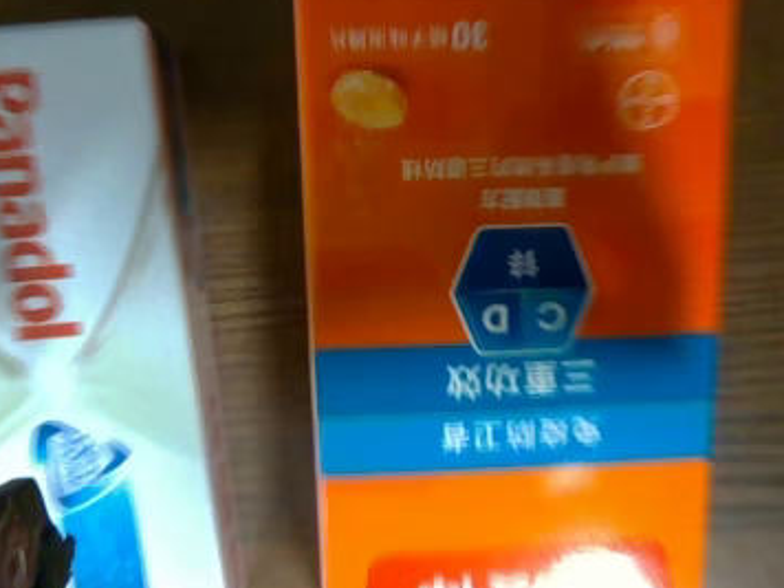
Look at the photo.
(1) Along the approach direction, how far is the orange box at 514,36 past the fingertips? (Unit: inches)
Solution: 1.6 in
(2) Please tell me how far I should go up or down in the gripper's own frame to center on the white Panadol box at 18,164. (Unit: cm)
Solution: up: 3.5 cm
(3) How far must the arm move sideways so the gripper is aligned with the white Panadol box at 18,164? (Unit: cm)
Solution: left: 6.4 cm
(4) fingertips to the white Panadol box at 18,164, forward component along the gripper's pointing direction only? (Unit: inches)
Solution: 1.8 in
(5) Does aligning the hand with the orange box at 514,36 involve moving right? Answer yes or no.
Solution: yes
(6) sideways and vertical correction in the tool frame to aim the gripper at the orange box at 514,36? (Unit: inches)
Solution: right: 0.7 in, up: 2.2 in
